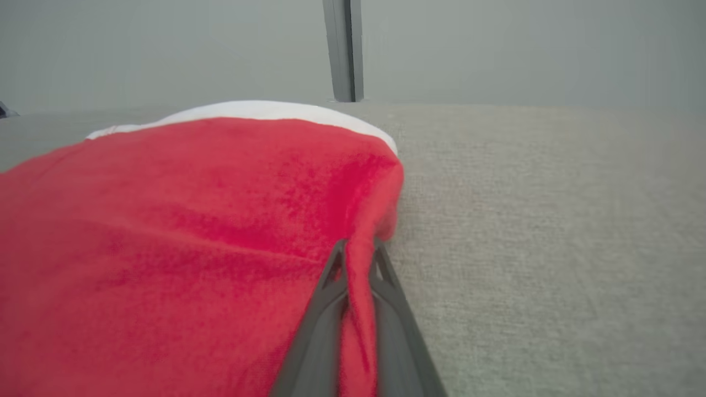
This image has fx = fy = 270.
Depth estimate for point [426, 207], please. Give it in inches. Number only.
5.4
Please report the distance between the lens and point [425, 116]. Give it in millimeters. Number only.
224
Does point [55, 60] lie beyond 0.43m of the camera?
yes
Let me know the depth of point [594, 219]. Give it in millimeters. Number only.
125
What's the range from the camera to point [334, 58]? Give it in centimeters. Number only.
52.0
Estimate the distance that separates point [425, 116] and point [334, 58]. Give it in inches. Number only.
15.2
